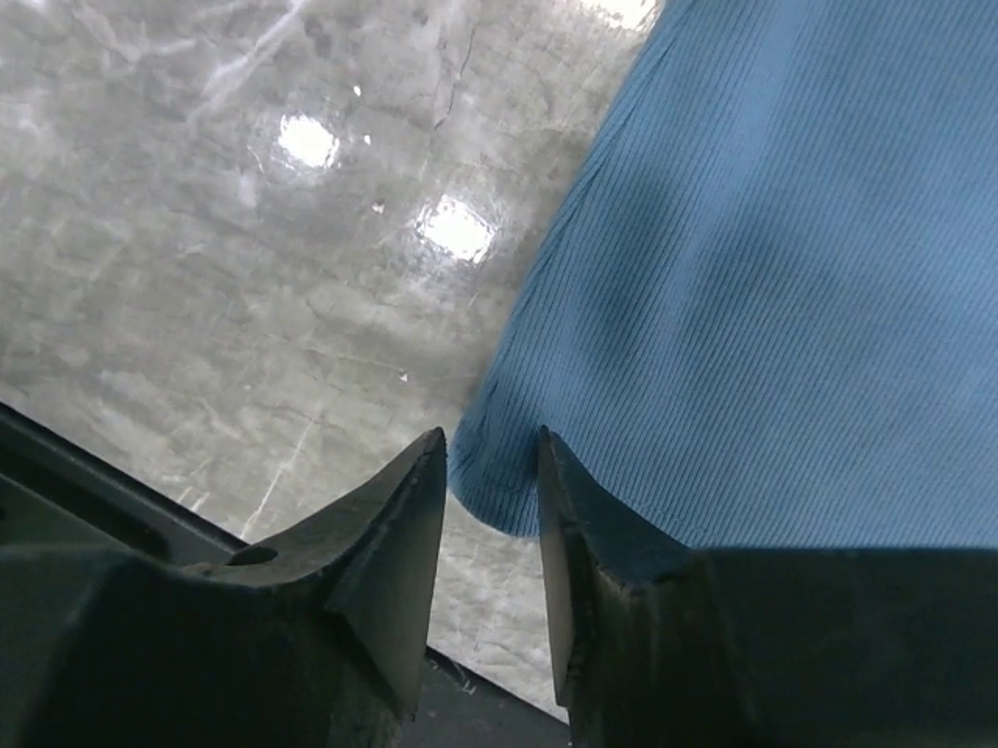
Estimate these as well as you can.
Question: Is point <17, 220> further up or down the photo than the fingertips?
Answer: Up

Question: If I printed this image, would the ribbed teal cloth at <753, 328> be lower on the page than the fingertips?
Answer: No

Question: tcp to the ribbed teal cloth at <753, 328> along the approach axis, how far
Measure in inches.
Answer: About 0.8 inches

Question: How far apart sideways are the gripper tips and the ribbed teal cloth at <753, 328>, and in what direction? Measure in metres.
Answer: Right by 0.062 metres

